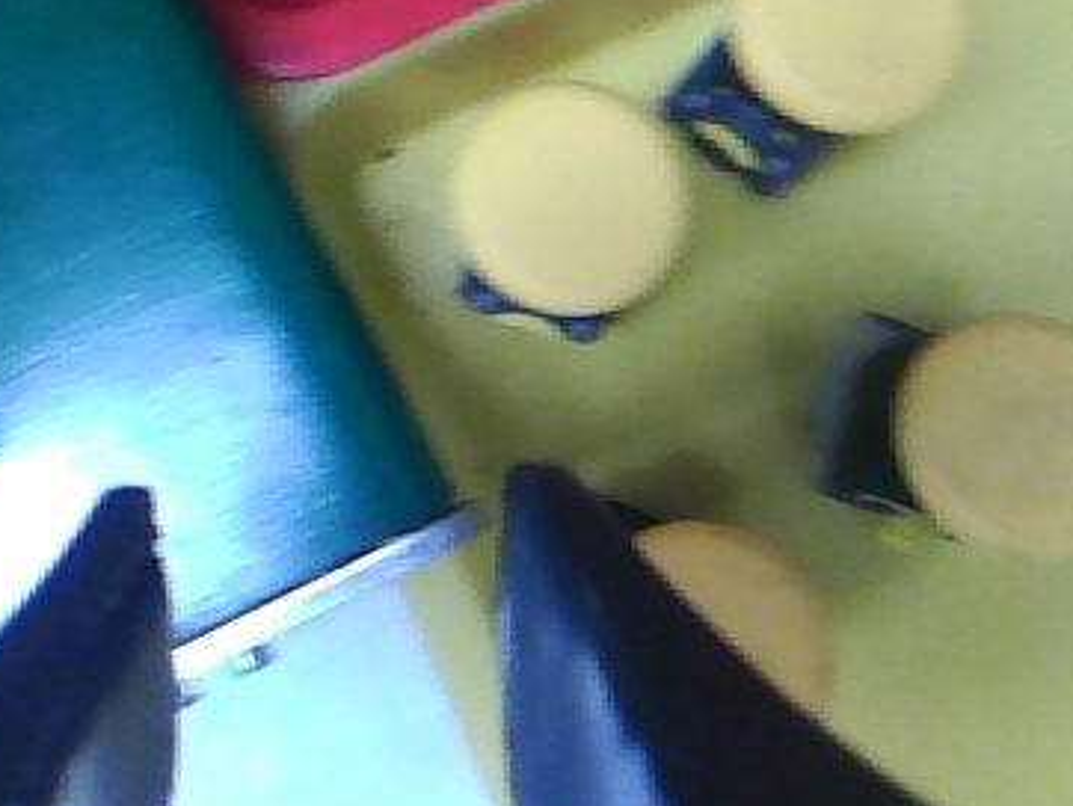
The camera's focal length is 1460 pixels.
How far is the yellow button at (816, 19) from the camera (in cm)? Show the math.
Actual size: about 3.6 cm
Edge pixels: (733, 19), (964, 19)
Size in the image = 964 - 733 = 231 px
Distance = focal length * actual size / size in the image = 1460 * 3.6 / 231 = 22.8 cm
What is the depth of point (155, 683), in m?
0.091
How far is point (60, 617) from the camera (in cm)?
9.0
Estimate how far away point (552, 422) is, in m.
0.306
